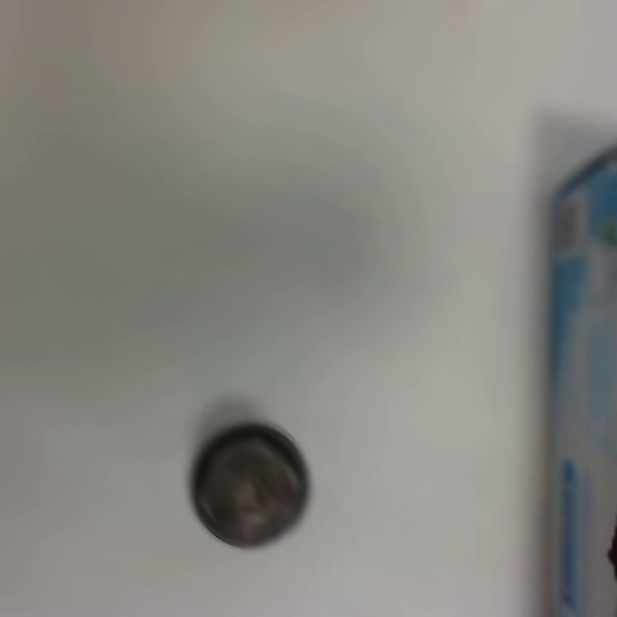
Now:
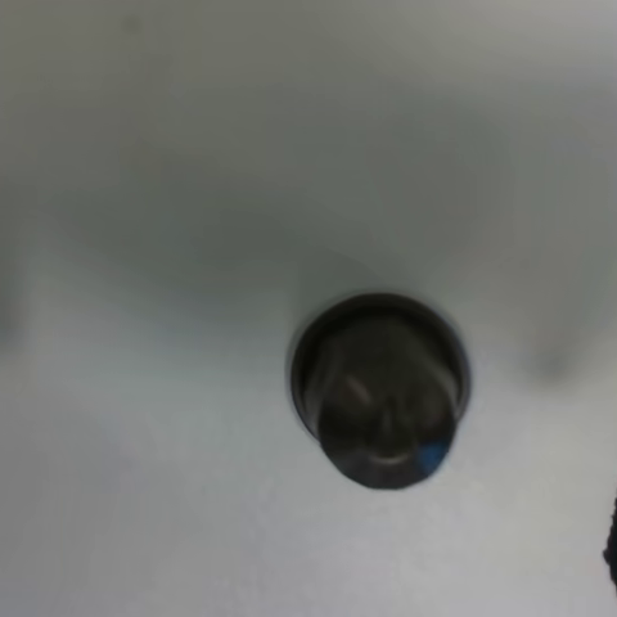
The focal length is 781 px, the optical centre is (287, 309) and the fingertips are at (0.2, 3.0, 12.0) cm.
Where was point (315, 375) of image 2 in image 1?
[208, 479]
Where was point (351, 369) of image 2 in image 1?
[228, 465]
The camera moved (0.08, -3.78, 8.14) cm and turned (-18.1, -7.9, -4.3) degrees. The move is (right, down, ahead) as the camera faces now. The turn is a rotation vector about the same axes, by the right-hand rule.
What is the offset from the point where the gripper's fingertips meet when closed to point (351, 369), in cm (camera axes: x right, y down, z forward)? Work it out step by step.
In image 1: (228, 465)
Lens distortion: small
Without the rotation = (228, 465) rotated by (18.1, 7.9, 4.3) degrees = (335, 215)
Disparity in y = 215 - 369 = -154 px
Pixels from centre = 215 - 309 = -94 px
Depth = (focal length * move down - pixels from centre * move ahead) / disparity = (781 * (-3.78) - (-94) * 8.14) / (-154) = (-2952.18 - (-765.16)) / (-154) = -2187.02 / (-154) = 14.2 cm
Right of the camera = (x - centre x) * depth / focal length = (351 - 287) * 14.2 / 781 = 1.2 cm
Down from the camera = (y - centre y) * depth / focal length = (369 - 309) * 14.2 / 781 = 1.1 cm
From the fingertips = (right, down, depth) - fingertips = (1.2, 1.1, 14.2) - (0.2, 3.0, 12.0) = (1.0, -1.9, 2.2) cm
Between the fingers? no
